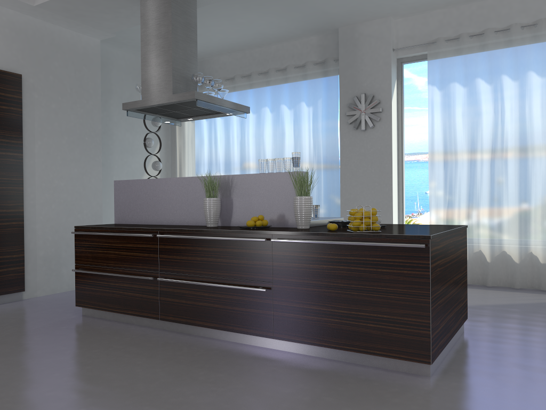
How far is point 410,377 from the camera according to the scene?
2.83 meters

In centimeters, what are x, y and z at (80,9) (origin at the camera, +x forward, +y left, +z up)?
(522, 212, 215)

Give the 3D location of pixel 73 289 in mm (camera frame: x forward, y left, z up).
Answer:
(5830, 2462, -1042)

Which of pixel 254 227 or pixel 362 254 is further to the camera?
pixel 254 227

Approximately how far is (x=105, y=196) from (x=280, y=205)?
14.3 ft

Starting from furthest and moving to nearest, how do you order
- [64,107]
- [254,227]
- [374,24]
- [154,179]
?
[374,24]
[64,107]
[154,179]
[254,227]

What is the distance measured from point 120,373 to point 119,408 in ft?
1.69

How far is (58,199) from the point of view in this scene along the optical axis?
5666mm

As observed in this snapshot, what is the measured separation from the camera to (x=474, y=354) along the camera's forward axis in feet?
10.6

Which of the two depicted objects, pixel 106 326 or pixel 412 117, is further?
pixel 412 117

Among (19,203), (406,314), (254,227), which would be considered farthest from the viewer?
(19,203)

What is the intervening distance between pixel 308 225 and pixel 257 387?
1.31m

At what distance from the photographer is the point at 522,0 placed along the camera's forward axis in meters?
5.60

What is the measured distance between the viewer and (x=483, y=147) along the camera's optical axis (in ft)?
19.0

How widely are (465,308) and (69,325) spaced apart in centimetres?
334

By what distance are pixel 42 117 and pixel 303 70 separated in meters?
3.64

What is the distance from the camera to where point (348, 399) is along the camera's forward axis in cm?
254

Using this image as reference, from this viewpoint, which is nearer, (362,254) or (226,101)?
(362,254)

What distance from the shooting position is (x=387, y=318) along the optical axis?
9.55ft

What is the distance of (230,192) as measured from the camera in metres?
4.11

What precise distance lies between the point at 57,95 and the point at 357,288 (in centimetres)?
449

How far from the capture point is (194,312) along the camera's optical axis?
146 inches

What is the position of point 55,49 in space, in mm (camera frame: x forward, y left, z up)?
(5641, 2599, 1848)
